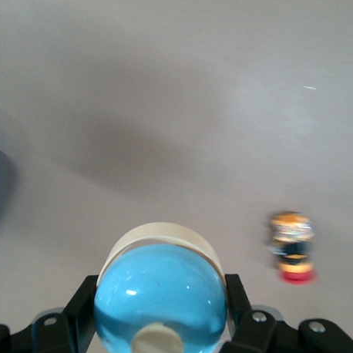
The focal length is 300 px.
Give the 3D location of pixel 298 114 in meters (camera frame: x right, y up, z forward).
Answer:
(0.131, 0.066, 0.319)

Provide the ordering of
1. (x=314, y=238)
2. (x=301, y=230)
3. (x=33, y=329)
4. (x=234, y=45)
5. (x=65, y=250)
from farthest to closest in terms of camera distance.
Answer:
(x=65, y=250)
(x=314, y=238)
(x=301, y=230)
(x=234, y=45)
(x=33, y=329)

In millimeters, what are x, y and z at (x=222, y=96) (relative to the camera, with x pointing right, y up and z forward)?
(49, 86, 319)

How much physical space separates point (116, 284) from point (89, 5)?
293mm

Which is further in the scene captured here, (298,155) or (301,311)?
(301,311)

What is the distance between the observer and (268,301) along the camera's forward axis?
1.271 feet

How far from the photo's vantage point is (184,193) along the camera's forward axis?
0.35m

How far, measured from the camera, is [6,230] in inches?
15.12

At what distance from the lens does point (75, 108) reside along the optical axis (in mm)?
334

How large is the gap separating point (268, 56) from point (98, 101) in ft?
0.61

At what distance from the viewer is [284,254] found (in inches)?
13.49

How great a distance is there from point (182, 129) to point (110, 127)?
0.265ft

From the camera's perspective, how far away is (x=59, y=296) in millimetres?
409

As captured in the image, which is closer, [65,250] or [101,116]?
[101,116]

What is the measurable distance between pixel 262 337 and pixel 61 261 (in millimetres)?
349

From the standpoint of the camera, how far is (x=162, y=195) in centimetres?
35.6

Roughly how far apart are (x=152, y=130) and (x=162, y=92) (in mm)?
42

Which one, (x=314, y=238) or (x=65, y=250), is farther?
(x=65, y=250)

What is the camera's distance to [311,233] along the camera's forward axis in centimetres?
35.6

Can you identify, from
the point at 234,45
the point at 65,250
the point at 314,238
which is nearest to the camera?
the point at 234,45

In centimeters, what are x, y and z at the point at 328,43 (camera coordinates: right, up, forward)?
(15.4, 13.5, 29.7)

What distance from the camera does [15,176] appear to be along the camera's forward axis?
362mm

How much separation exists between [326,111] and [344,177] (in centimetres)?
7.9
